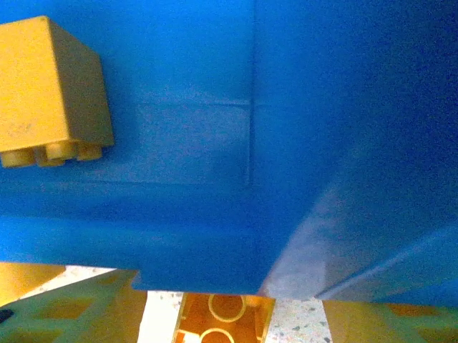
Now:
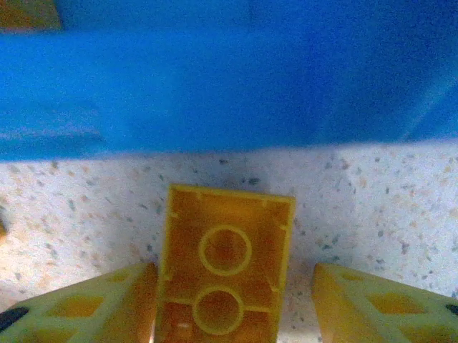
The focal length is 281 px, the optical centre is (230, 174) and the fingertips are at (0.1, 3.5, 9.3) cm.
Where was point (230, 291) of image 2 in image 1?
[226, 332]
